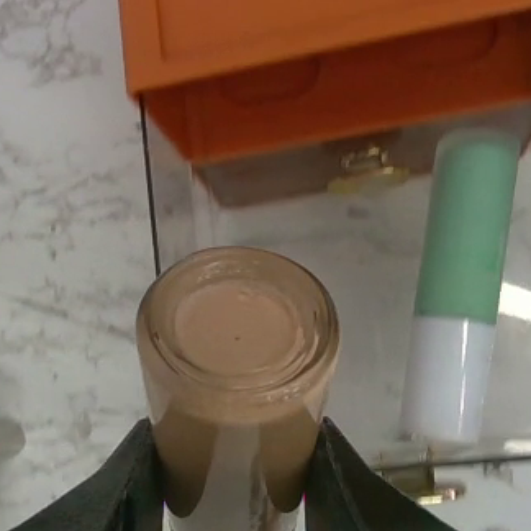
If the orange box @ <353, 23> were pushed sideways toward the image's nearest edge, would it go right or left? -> right
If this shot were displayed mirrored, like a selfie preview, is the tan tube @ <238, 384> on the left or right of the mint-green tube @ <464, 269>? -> right
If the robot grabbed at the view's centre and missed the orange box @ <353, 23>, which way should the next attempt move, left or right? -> right
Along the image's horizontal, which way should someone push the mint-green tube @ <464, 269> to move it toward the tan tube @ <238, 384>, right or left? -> left
